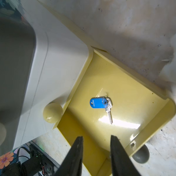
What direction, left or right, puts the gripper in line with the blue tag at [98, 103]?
The blue tag at [98, 103]? right.
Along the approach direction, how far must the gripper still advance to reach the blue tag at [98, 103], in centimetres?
Around 12.4 cm forward.
